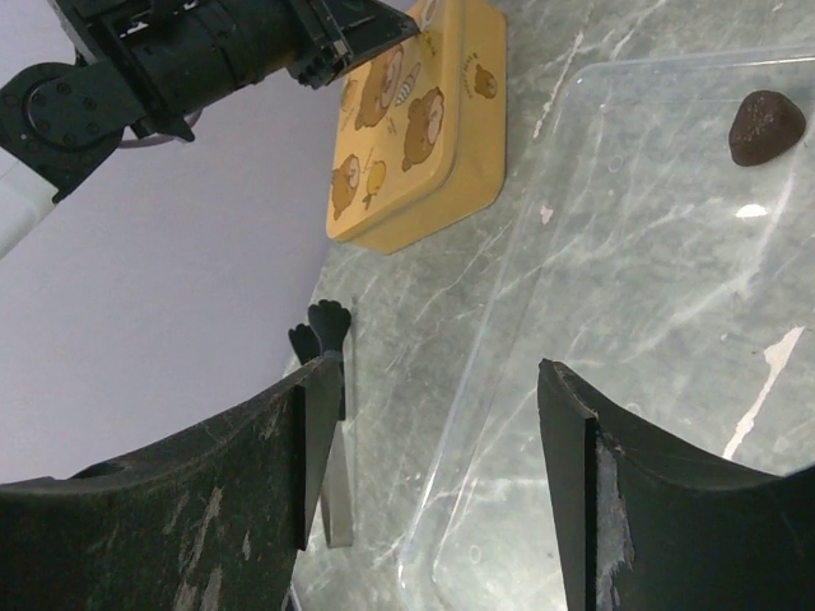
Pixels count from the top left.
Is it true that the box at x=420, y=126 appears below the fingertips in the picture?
nope
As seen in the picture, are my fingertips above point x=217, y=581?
yep
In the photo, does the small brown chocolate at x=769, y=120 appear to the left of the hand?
nope
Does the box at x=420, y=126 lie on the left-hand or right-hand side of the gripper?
left
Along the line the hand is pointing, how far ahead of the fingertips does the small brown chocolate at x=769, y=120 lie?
143 mm
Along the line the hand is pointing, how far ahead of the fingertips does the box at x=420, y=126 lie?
283 mm
